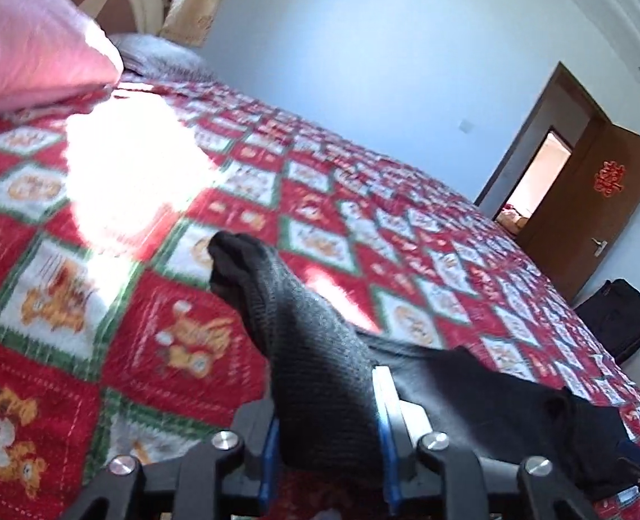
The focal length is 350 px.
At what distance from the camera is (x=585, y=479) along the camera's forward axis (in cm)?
21.5

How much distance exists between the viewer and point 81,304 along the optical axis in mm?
173

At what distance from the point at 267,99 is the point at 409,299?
86.08 inches

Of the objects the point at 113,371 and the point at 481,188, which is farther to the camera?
the point at 481,188

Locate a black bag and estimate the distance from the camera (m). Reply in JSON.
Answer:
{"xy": [617, 319], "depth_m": 1.744}

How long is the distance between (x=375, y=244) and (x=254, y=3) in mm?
2222

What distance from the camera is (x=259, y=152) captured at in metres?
0.603

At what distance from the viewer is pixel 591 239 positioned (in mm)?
2182

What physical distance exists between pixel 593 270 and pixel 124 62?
3.135m

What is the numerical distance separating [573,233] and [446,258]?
264.4 centimetres

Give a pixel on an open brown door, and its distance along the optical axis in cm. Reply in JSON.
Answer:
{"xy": [589, 203], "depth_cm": 229.2}

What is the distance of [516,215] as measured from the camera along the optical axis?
448.1 cm

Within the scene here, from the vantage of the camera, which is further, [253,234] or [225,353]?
[253,234]

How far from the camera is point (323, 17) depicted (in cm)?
190.8

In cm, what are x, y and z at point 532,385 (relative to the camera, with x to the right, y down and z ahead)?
(23.8, 13.6, 31.3)

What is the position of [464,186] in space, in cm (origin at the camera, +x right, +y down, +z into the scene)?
(117.7, -62.0, 260.3)

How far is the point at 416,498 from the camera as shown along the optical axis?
61 millimetres

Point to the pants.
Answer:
(319, 366)

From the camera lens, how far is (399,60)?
6.877 feet

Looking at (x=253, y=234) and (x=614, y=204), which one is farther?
(x=614, y=204)
